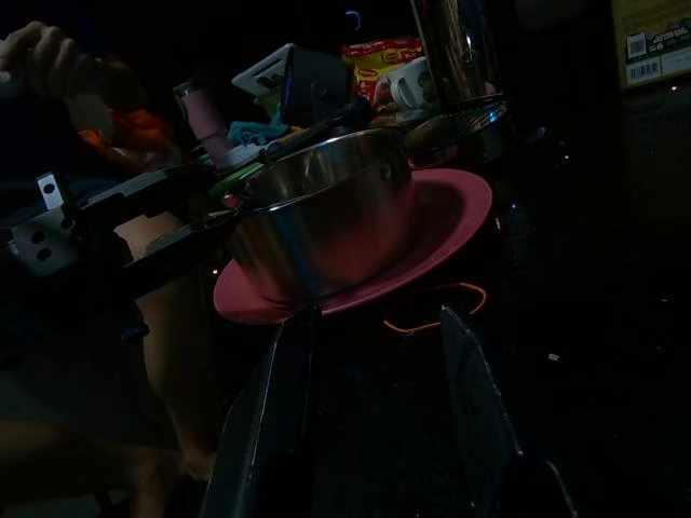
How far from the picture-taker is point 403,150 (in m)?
0.290

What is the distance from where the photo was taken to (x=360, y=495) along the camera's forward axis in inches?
6.11

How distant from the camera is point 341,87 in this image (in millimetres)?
769

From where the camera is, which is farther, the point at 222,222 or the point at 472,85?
the point at 472,85

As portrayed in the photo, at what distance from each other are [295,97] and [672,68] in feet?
1.714

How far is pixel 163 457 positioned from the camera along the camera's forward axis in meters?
0.836

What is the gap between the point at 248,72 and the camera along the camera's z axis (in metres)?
0.930

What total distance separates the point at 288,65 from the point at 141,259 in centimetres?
60.7

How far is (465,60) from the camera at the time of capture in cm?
45.0

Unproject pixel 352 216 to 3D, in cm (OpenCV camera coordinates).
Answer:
(0.6, -2.3, 26.2)

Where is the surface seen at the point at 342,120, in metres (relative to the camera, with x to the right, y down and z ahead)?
(0.001, -0.196, 0.637)

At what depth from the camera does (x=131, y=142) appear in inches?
37.54

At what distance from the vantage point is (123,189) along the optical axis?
250 millimetres

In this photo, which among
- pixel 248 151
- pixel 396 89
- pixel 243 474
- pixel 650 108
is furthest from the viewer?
pixel 248 151

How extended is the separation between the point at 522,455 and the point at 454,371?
3.4 cm

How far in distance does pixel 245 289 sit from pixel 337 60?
22.78 inches

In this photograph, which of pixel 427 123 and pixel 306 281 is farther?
pixel 427 123

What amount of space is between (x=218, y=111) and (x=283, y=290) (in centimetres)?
80.4

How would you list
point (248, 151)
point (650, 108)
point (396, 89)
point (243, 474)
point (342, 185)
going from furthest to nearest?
point (248, 151) > point (396, 89) > point (650, 108) > point (342, 185) > point (243, 474)

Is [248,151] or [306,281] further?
[248,151]

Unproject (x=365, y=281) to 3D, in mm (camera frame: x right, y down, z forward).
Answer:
(15, 16, 278)

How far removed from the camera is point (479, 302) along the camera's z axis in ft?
0.762

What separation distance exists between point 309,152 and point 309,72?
0.434 meters
